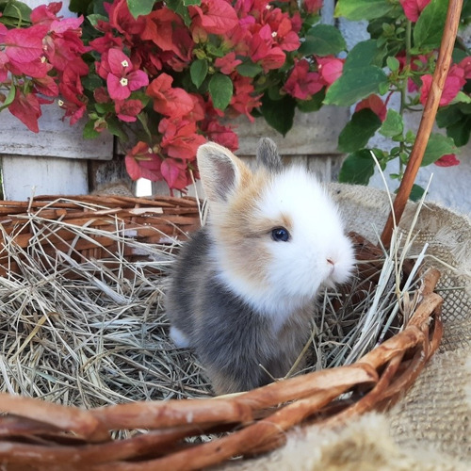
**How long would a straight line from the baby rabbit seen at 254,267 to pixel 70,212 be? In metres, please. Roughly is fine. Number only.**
0.23

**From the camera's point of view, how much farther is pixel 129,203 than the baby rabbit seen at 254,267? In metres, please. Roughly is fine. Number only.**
0.17

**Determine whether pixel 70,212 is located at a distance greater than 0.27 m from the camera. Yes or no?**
yes

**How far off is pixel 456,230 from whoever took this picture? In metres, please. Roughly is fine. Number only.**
0.55

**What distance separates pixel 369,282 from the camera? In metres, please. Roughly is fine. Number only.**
0.57

